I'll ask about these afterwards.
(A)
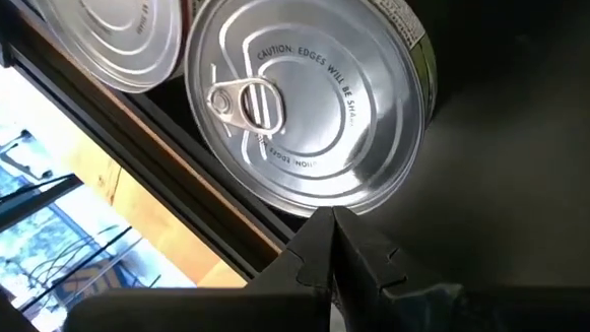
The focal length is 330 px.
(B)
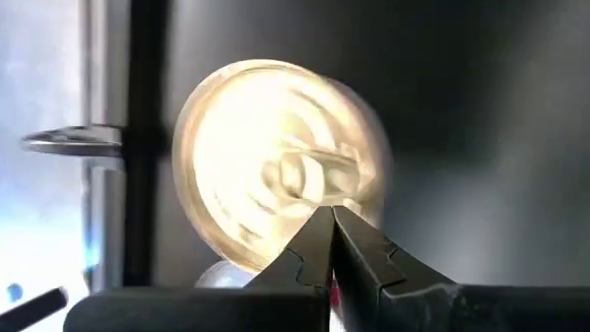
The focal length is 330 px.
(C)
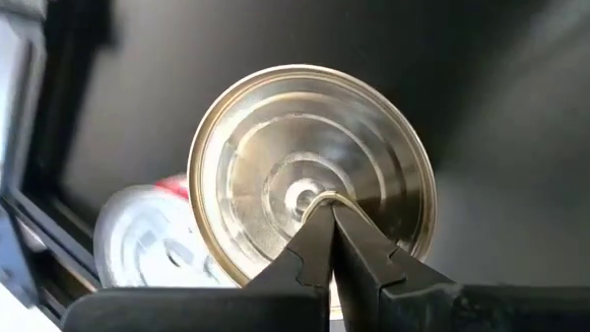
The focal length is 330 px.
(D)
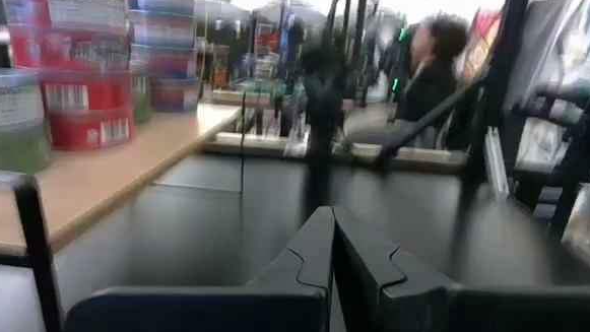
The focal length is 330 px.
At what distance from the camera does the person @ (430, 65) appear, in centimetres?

201.5 centimetres

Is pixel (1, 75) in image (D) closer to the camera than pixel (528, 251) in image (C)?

no

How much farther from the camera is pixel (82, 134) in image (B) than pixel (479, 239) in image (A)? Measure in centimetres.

6.3 centimetres

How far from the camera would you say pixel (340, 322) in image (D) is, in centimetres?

31.1 centimetres

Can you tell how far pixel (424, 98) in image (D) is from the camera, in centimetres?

207.5 centimetres

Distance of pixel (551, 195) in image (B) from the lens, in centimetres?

12.5 centimetres

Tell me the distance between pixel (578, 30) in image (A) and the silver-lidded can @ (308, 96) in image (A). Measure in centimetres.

7.7 centimetres

